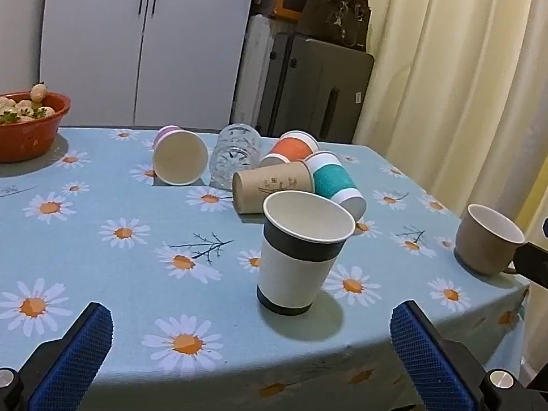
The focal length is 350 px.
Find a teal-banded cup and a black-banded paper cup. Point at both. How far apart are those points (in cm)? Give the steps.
Teal-banded cup: pixel (332, 181), depth ≈ 43.7 cm
Black-banded paper cup: pixel (288, 253), depth ≈ 26.0 cm
Difference in the image plane ≈ 10.1 cm
Depth difference = 43.7 - 26.0 = 17.7 cm
Total distance = sqrt(difference in the image plane^2 + depth difference^2) = sqrt(10.1^2 + 17.7^2) = 20.4 cm
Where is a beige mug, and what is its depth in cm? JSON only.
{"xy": [486, 245], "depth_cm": 38.1}
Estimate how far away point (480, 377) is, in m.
0.065
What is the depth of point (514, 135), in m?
0.781
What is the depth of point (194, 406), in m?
0.250
